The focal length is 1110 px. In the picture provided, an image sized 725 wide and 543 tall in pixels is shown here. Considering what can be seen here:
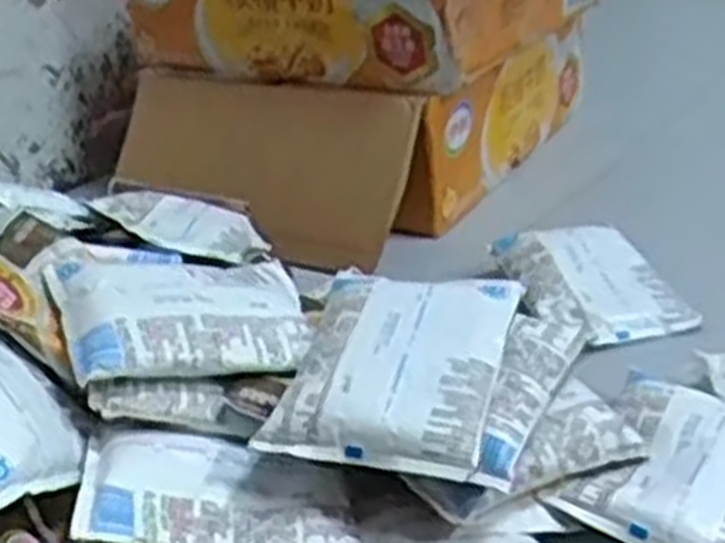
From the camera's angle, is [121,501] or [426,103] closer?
[121,501]

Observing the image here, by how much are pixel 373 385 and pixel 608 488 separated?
12.4cm

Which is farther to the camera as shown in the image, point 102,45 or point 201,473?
point 102,45

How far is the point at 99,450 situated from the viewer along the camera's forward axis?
19.96 inches

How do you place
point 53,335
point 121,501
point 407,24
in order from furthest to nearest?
point 407,24, point 53,335, point 121,501

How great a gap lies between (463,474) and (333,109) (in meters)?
0.399

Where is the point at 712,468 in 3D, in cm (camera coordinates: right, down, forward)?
(16.1, 9.1, 52.5)

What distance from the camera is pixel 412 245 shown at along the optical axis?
824mm

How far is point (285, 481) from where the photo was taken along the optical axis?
0.507 m

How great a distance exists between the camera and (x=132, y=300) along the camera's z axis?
53.7cm

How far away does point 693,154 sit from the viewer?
4.399 feet

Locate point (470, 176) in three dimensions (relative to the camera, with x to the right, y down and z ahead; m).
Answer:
(0.083, -0.073, 0.851)

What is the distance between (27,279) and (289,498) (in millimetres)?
176

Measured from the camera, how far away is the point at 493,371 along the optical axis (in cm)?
50.2

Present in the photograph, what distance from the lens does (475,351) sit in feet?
1.658

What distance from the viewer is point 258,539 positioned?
47.4 centimetres

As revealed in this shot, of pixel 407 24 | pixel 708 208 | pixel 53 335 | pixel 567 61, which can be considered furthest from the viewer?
pixel 708 208

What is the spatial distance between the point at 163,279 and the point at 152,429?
82mm

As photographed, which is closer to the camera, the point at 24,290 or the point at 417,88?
the point at 24,290

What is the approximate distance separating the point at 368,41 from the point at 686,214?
771 millimetres

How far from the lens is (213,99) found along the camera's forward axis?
846 millimetres

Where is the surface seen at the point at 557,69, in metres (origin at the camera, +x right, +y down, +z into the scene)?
(0.172, -0.178, 0.985)

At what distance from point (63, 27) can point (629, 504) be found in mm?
665
